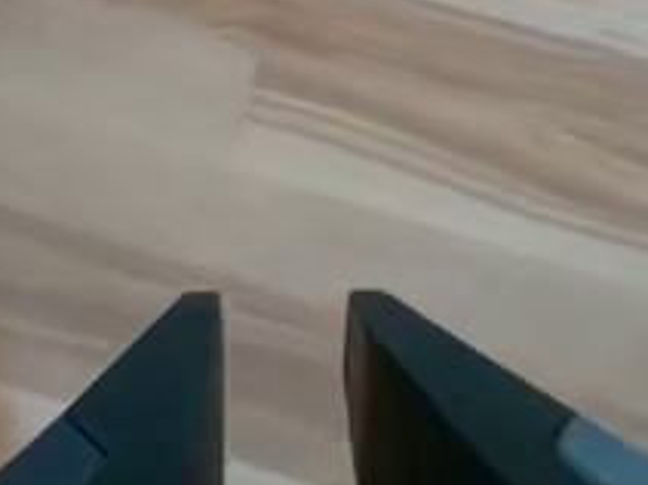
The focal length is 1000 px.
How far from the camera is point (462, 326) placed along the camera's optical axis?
32.3 cm

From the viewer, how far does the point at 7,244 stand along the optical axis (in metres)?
0.32

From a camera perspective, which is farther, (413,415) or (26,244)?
(26,244)

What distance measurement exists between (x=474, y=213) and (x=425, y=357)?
244 millimetres

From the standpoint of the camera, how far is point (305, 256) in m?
0.32

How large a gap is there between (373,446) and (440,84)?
0.25 meters

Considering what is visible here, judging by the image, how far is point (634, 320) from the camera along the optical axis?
0.33 metres

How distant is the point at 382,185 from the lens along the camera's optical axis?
0.33 m

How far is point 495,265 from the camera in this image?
0.33 meters

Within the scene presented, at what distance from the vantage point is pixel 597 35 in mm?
344

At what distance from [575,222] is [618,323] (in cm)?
3.4

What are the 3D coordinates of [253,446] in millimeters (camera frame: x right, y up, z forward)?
(-23, -62, 313)

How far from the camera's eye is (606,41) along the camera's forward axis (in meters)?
0.34

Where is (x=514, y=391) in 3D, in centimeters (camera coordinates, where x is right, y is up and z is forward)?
(1.5, -1.2, 8.5)

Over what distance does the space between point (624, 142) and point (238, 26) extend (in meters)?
0.13

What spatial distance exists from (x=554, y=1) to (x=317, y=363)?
0.480 feet

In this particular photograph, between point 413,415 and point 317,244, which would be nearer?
point 413,415

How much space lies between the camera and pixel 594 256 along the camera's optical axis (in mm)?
330

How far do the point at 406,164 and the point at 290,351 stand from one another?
0.07m

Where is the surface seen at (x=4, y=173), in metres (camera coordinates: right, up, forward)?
(-0.107, 0.023, 0.323)

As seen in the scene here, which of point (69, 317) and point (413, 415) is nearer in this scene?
point (413, 415)
